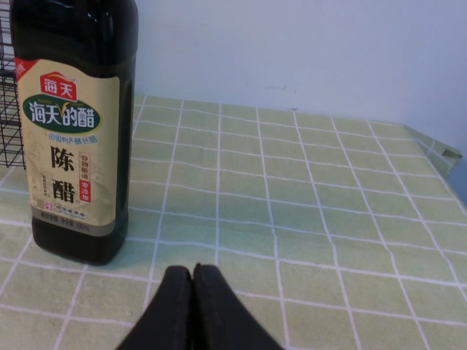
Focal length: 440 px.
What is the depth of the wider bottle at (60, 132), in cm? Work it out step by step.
True size ≈ 7.0 cm
Edge pixels: (21, 132), (131, 132)
Size in pixels = 131 - 21 = 110 px
Distance = focal length × true size / size in pixels = 440 × 7.0 / 110 = 28.0 cm
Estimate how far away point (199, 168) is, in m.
0.46
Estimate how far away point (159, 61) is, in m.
0.57
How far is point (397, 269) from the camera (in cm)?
36.9
